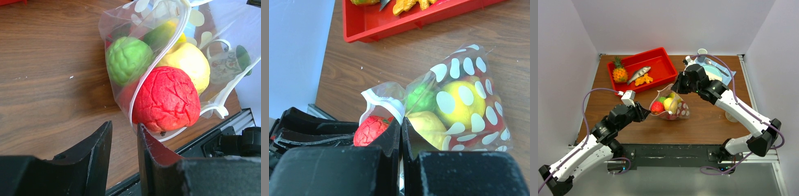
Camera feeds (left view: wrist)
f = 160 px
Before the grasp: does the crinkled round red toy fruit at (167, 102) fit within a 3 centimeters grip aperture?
No

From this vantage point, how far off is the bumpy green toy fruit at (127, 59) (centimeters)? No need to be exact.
It's 20 centimeters away.

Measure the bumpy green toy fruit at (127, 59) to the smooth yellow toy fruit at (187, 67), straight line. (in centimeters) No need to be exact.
Around 7 centimeters.

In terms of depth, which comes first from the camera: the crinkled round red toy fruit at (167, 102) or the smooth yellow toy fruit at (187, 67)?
The crinkled round red toy fruit sits closer.

